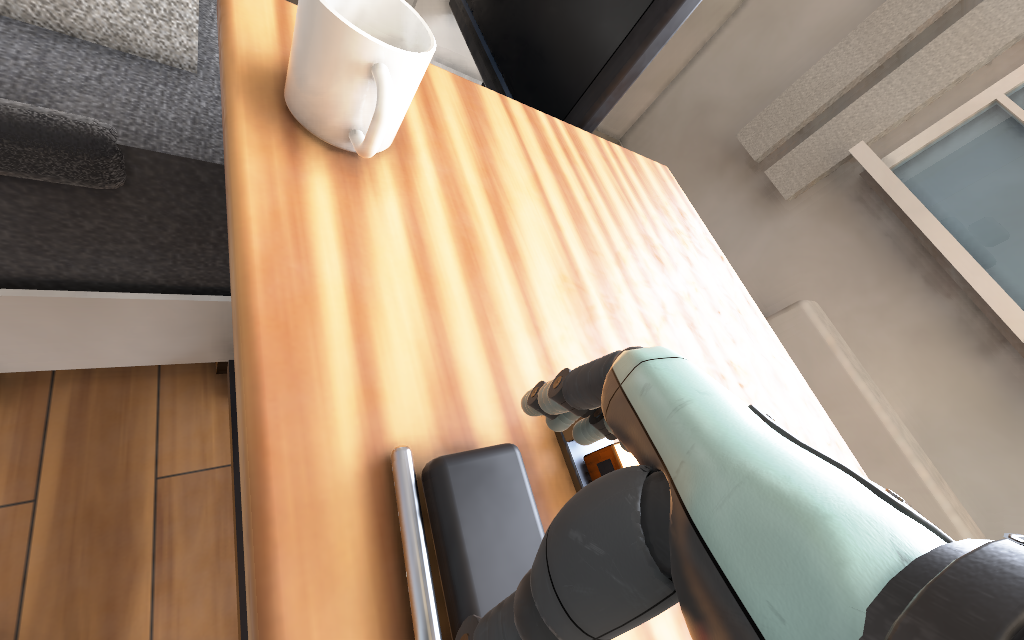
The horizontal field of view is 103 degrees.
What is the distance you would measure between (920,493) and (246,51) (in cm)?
213.1

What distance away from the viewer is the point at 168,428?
0.763 metres

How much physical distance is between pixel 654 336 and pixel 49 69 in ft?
2.260

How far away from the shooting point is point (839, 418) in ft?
5.254

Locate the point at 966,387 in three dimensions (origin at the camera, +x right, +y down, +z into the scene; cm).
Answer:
(175.8, 26.1, 158.3)

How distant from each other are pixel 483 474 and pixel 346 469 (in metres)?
0.070

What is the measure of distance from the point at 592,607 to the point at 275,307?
0.711 feet

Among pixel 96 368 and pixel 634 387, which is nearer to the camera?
pixel 634 387

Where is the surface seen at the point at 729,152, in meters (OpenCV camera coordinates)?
(1.208, -0.930, 2.274)

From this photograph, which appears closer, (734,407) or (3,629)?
(734,407)

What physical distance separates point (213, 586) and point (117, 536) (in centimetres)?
16.9

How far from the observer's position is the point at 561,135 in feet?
1.917

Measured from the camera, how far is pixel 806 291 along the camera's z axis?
1991 mm

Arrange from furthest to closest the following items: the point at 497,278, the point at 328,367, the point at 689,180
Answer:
the point at 689,180
the point at 497,278
the point at 328,367

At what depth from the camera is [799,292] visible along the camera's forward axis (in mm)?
2014

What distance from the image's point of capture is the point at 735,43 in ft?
7.384

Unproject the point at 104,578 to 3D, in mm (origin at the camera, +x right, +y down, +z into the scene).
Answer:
(-626, 397, 629)

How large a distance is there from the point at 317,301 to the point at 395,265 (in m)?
0.064

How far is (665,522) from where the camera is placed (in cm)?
8.4

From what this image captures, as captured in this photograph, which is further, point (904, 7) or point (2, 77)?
point (904, 7)

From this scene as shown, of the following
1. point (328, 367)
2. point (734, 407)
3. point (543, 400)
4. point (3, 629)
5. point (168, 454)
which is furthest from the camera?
point (168, 454)

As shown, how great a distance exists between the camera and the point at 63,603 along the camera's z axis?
596mm

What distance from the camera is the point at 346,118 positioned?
0.980ft
